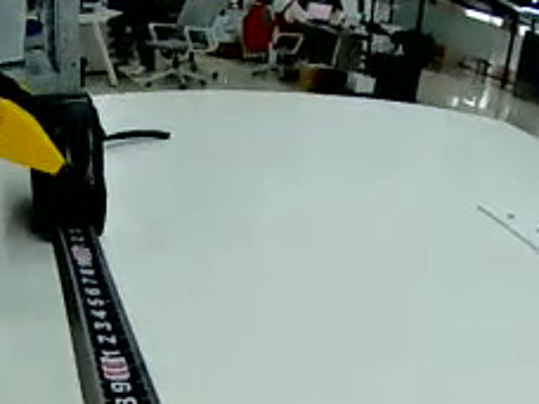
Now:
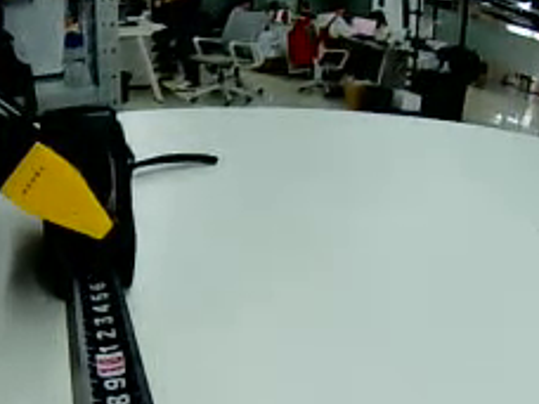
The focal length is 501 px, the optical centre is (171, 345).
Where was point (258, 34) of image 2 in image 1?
[214, 19]
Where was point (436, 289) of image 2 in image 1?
[352, 236]
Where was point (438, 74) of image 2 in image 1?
[393, 57]
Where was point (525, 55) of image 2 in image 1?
[483, 39]
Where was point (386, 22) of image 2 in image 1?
[342, 7]
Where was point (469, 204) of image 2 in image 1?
[393, 172]
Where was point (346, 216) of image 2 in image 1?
[280, 181]
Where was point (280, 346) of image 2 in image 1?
[220, 274]
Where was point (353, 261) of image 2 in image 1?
[282, 215]
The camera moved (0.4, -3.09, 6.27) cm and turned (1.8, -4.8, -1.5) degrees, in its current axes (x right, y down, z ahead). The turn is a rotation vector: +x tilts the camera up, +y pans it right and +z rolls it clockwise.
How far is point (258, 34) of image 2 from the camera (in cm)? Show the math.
In image 1: (214, 19)
Lens distortion: too large to triangulate
Depth by eye ≈ 399.0 cm
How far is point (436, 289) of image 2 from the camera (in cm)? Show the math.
In image 1: (352, 236)
Lens distortion: too large to triangulate
Depth by eye ≈ 26.0 cm
